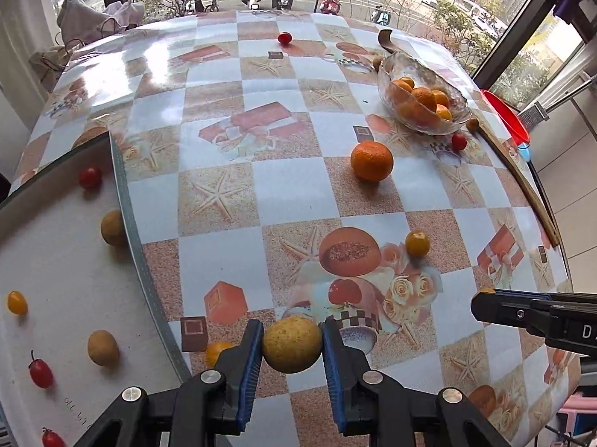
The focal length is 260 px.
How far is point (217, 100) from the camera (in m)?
0.240
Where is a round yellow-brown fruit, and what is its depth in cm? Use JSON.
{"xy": [292, 344], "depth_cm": 10.4}
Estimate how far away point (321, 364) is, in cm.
18.0
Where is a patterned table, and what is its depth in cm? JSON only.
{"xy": [222, 198], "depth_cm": 20.7}
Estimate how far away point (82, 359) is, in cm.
14.7
